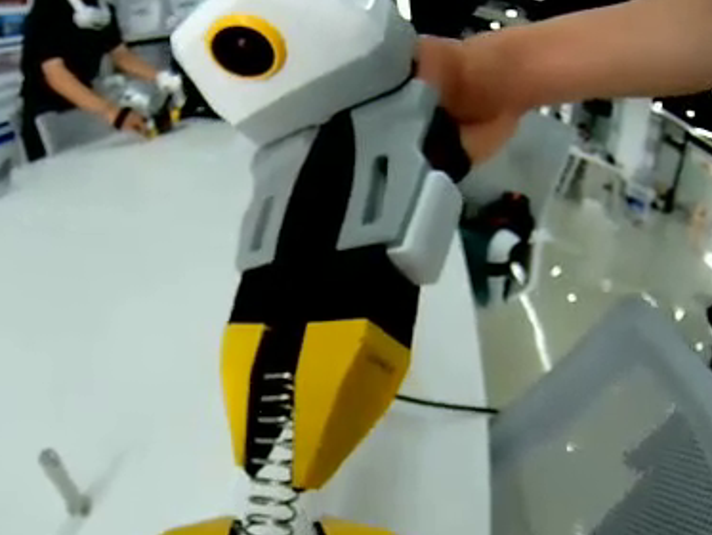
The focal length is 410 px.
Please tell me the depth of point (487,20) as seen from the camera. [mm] 4818 millimetres
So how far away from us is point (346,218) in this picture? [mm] 120 millimetres
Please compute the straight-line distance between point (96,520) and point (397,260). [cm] 22.7 centimetres
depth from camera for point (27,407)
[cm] 22.2 centimetres
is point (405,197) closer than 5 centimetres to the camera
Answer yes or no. no
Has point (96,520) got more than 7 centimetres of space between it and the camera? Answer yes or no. yes
